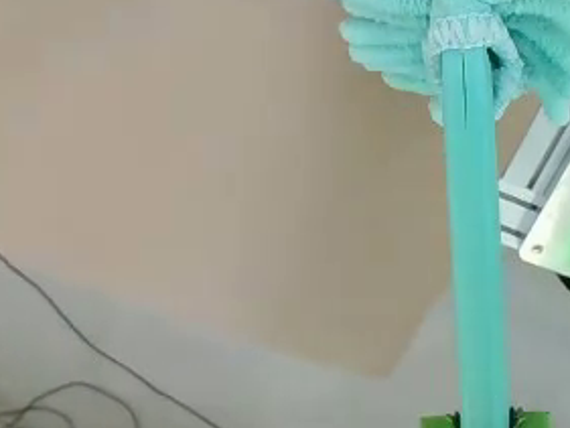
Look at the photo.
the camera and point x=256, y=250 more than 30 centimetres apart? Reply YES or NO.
YES
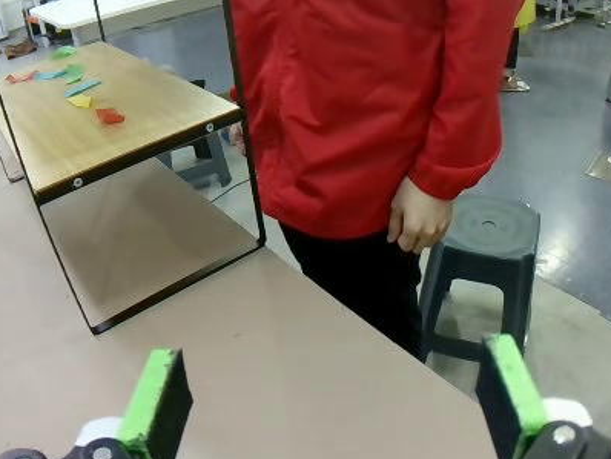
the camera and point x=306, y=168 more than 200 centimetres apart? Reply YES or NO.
NO
